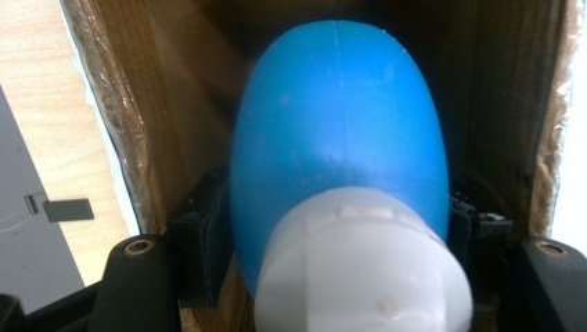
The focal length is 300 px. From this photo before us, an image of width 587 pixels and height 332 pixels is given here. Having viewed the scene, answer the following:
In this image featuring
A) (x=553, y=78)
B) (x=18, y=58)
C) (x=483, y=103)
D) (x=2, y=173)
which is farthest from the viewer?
(x=2, y=173)

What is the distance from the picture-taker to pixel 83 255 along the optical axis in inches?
11.80

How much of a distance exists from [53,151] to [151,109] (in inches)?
10.60

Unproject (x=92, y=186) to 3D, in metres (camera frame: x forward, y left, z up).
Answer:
(0.273, 0.185, -0.018)

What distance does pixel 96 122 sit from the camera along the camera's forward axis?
0.252 m

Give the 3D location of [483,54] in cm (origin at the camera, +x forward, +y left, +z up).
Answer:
(8.4, -5.3, 3.2)

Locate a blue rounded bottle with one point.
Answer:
[339,139]

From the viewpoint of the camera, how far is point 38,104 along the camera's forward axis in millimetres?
251

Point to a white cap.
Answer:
[363,270]

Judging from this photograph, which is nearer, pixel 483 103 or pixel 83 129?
pixel 483 103

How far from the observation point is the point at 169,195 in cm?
7.3

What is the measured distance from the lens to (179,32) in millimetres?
103

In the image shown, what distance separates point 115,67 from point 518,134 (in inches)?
3.52

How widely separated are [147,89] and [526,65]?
0.086 meters

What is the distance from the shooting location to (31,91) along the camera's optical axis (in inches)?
9.76

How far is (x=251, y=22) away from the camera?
0.205m

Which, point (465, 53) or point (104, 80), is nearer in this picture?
point (104, 80)

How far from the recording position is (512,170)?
6.4cm
